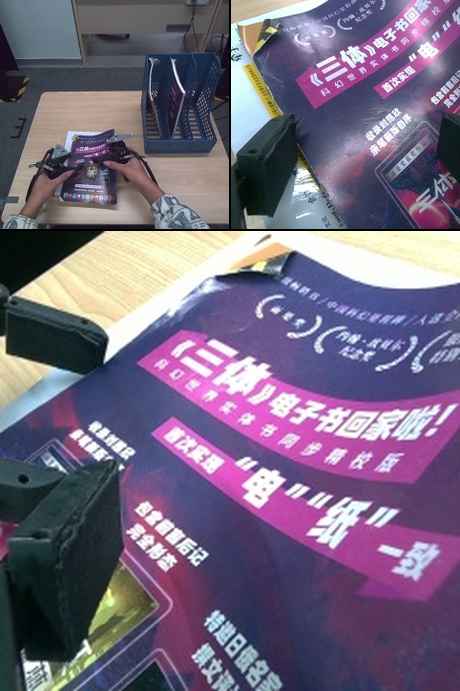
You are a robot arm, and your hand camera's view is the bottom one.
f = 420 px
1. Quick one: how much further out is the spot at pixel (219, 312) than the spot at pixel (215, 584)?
0.055 metres
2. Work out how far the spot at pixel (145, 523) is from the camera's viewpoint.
0.125 metres
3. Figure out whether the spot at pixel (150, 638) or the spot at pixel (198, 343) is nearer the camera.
The spot at pixel (150, 638)
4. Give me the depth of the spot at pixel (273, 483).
0.120 metres
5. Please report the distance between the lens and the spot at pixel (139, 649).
0.104 metres
